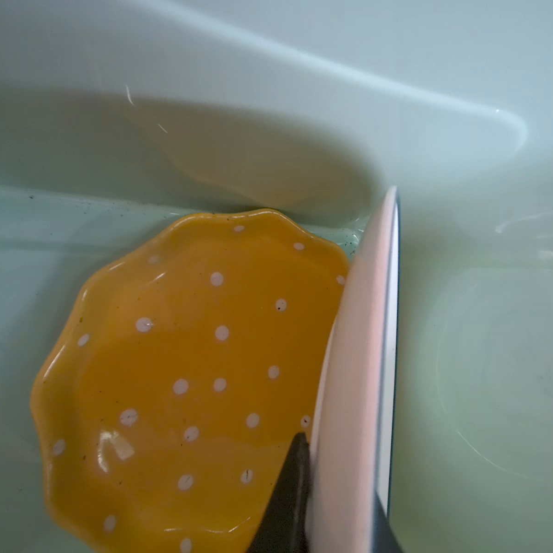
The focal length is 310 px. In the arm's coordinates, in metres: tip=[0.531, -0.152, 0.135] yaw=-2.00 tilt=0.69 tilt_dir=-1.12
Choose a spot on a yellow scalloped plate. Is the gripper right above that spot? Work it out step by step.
Yellow scalloped plate: at (174, 390)
Spot straight below the gripper: (238, 368)
Error right in the image ~ -0.035 m
Error up in the image ~ -0.007 m
Image right, in the arm's axes = (cos(yaw), sin(yaw)) = (cos(-2.00), sin(-2.00)) = (-0.416, -0.909)
Image up, in the arm's axes = (-sin(yaw), cos(yaw)) = (0.909, -0.416)
Move = error right * image right + error up * image up = -0.035 * (-0.416, -0.909) + (-0.007) * (0.909, -0.416) = (0.008, 0.035) m
Goal = tip + move = (0.531, -0.152) + (0.008, 0.035) = (0.539, -0.117) m
Length of the move = sqrt(0.008**2 + 0.035**2) = 0.036 m
Lined up (within 0.02 m)? 0.036 >= 0.02, so no
